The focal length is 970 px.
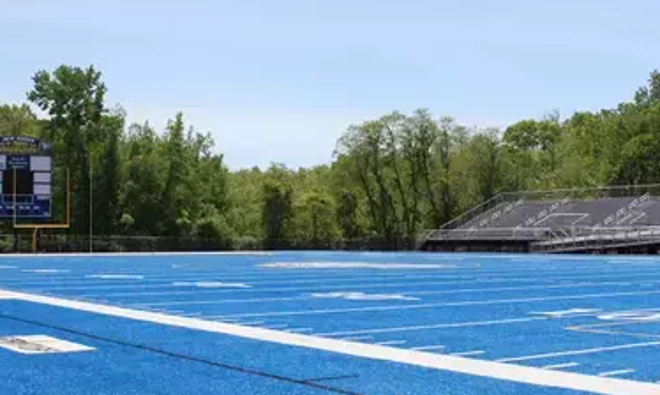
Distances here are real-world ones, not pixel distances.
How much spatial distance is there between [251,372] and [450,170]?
69287mm

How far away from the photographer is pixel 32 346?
37.1 ft

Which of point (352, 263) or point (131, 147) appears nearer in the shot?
point (352, 263)

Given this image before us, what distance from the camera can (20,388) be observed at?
8.44 m

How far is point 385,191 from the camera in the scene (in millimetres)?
79478

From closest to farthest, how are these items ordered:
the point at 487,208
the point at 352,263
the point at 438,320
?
1. the point at 438,320
2. the point at 352,263
3. the point at 487,208

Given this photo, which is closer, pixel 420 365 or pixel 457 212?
pixel 420 365

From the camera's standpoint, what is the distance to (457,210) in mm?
76891

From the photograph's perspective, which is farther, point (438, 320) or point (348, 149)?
point (348, 149)

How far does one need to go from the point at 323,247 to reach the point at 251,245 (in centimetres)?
533

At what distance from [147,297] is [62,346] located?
25.8 ft

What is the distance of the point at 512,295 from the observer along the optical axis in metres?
19.4

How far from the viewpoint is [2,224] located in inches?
2635

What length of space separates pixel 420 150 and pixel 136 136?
916 inches

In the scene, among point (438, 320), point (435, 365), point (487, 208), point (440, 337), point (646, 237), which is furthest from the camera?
point (487, 208)

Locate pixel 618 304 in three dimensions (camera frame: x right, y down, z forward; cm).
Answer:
(517, 191, 1698)

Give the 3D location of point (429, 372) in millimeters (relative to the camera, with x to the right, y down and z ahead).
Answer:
(960, 1692, 9209)

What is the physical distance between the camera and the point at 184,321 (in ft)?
46.2

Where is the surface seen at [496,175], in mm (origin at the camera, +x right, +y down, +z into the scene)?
(13242, -1763, 76189)

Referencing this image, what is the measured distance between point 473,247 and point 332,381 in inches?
2150

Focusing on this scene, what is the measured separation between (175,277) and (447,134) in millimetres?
53753

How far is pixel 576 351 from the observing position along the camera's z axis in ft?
34.7

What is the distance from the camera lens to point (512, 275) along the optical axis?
2732 centimetres
